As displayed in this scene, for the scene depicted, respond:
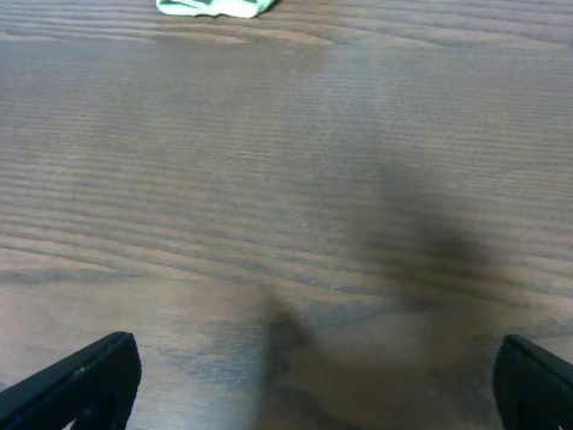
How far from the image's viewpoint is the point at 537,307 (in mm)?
170

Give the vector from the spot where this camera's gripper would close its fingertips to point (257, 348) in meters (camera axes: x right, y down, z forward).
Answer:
(-0.019, 0.027, 0.084)

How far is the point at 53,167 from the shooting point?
249 millimetres

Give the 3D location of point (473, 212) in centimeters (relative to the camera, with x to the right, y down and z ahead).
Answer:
(9.8, -0.2, 19.7)

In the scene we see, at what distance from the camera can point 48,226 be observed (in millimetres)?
228

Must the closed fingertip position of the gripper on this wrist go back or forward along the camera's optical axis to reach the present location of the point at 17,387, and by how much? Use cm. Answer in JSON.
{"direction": "back", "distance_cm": 2.7}

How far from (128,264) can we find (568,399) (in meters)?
0.197

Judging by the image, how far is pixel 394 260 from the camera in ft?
0.624

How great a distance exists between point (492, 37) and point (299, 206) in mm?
184

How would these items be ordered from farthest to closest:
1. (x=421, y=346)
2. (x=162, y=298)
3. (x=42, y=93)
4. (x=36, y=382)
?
(x=42, y=93)
(x=162, y=298)
(x=421, y=346)
(x=36, y=382)

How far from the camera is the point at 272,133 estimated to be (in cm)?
24.0

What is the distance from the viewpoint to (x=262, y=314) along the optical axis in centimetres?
18.7

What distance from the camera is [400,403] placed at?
16.0cm

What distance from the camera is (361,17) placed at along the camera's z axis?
0.284 m

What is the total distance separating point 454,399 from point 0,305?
22.5 cm

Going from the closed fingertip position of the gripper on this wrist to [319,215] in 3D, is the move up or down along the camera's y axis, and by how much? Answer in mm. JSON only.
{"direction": "up", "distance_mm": 34}

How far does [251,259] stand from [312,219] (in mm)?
39

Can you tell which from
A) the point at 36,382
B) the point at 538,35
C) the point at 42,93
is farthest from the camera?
the point at 42,93

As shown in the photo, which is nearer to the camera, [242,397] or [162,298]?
[242,397]

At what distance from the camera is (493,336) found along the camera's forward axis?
16.7 cm

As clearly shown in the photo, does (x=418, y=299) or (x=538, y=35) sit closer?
(x=418, y=299)

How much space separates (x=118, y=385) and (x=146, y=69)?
0.815 feet

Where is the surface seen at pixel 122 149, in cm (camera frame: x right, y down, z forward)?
(-10.2, -4.1, 24.9)

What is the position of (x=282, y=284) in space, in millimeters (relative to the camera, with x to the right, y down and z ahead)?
(-2, 35, 192)

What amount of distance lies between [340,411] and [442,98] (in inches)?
7.43

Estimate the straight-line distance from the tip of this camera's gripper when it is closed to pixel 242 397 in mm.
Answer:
91

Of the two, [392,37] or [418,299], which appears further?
[392,37]
